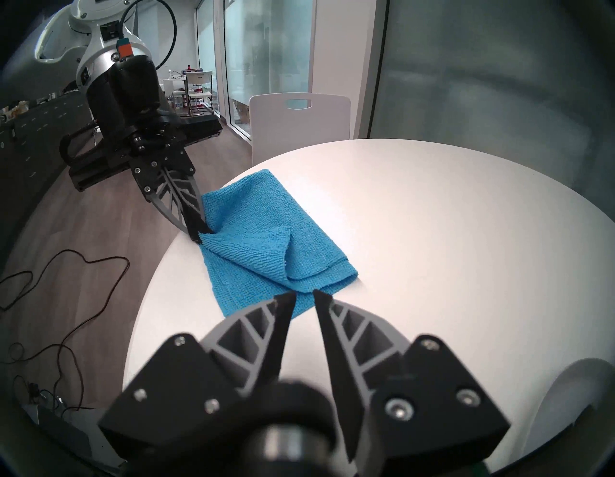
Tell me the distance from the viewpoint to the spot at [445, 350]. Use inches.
Maybe 2.4 inches.

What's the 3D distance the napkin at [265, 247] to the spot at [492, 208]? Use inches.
Estimated: 13.3 inches.

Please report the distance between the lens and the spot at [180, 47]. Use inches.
It's 158.6 inches away.

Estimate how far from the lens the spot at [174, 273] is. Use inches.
It's 7.5 inches away.

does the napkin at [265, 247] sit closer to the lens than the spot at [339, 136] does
yes

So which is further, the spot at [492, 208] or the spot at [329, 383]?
The spot at [492, 208] is the farther one.

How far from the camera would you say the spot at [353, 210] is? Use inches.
Roughly 11.4 inches from the viewpoint.

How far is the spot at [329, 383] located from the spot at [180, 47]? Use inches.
They're about 236.4 inches apart.

